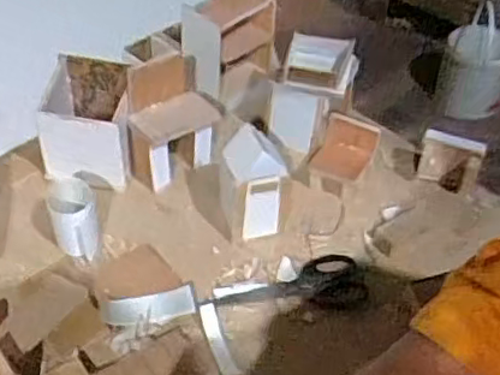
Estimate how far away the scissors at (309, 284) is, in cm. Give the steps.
Edges: (198, 301), (364, 301)
True span parallel to the image plane: about 14.3 cm
Span in the image = 364 - 198 = 166 px
Focal length: about 710 px
Distance = focal length * true span / span in the image = 710 * 14.3 / 166 = 61.2 cm
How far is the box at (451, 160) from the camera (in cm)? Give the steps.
Edges: (419, 152), (481, 169)
True span parallel to the image plane: about 6.3 cm
Span in the image = sqrt((481 - 419)^2 + (169 - 152)^2) = 64 px
Distance = focal length * true span / span in the image = 710 * 6.3 / 64 = 69.9 cm
